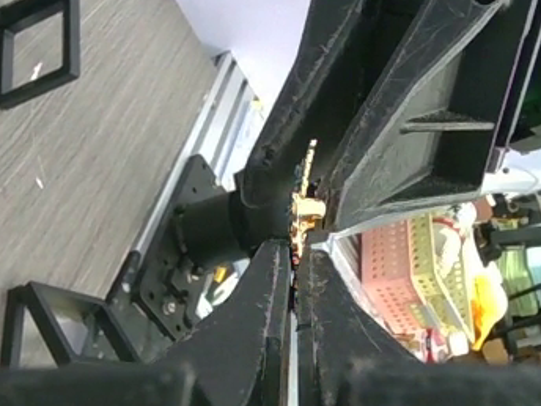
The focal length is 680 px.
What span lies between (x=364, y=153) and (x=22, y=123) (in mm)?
394

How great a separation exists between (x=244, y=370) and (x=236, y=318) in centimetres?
2.0

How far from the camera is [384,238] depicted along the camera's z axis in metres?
1.064

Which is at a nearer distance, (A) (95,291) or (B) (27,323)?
(B) (27,323)

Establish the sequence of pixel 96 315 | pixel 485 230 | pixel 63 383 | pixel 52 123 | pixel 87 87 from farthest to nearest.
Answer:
pixel 485 230, pixel 87 87, pixel 52 123, pixel 96 315, pixel 63 383

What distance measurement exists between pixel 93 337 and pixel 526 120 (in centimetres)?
32.4

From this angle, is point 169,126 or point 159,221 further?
point 169,126

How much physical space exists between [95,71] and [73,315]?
0.746 ft

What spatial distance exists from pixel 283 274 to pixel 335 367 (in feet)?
0.137

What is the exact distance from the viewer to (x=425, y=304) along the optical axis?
0.999m

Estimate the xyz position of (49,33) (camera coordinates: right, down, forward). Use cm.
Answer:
(-17.8, -13.7, 55.0)

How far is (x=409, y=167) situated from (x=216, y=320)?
0.112 metres

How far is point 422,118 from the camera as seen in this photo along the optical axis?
0.188 meters

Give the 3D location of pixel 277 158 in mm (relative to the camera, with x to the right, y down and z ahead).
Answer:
(2, -12, 177)

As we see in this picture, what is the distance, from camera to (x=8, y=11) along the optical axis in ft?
1.624

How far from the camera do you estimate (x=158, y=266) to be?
0.583 meters

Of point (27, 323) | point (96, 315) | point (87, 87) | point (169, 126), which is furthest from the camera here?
point (169, 126)

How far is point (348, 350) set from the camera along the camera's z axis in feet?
0.280

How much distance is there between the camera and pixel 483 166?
21.2 centimetres

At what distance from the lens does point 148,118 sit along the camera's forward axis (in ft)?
2.146

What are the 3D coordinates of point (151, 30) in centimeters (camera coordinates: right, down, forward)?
(-12.3, -18.0, 70.7)

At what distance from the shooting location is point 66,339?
438 mm
